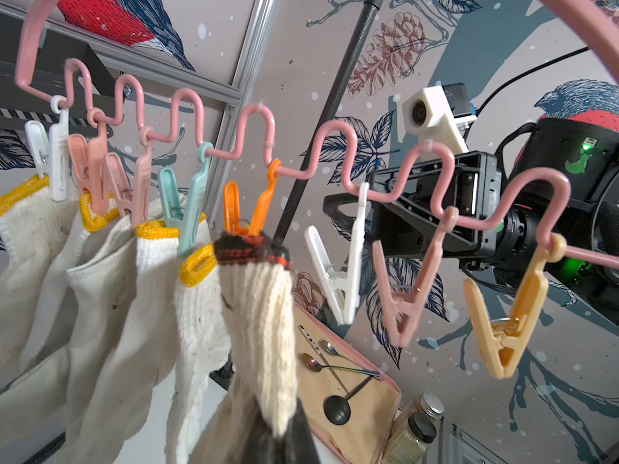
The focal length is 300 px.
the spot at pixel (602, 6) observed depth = 0.529 metres.
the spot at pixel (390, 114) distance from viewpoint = 0.665 metres.
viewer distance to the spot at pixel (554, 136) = 0.272 metres.
